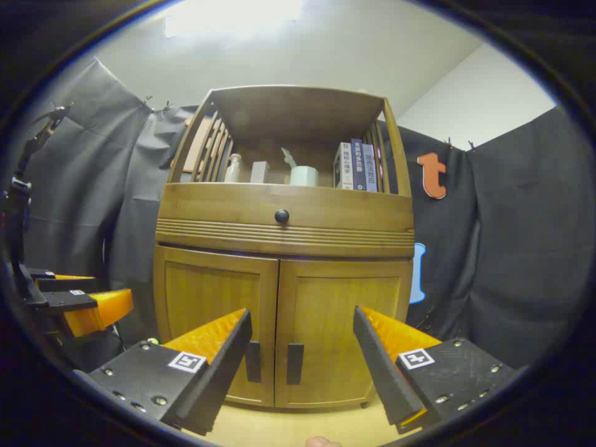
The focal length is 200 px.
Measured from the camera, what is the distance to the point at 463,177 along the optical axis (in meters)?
0.773

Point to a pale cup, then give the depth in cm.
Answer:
(303, 176), 50.9 cm

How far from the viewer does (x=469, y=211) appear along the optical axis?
2.266 ft

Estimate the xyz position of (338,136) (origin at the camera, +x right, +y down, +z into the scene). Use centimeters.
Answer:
(16.3, -40.0, 72.7)

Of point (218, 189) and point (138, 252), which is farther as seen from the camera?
point (138, 252)

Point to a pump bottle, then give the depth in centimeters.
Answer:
(234,169), 57.8 centimeters

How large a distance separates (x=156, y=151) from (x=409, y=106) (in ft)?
8.125

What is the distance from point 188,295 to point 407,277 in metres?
0.434

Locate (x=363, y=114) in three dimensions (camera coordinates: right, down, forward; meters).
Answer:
(0.233, -0.447, 0.590)

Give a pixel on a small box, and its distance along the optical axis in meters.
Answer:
(259, 172), 0.632 meters

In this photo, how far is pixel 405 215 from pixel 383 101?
1.597 feet

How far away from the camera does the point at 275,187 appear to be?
371mm

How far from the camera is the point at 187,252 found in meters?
0.331

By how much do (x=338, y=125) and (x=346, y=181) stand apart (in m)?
0.288

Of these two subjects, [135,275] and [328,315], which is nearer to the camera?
[328,315]

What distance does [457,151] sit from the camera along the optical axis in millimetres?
850

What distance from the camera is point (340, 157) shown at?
0.620 metres

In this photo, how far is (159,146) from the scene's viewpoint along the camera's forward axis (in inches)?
27.42

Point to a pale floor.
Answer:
[287, 428]

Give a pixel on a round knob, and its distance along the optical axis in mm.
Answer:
(282, 216), 342 mm

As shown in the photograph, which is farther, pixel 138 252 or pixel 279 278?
pixel 138 252

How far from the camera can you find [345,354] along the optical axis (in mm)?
309
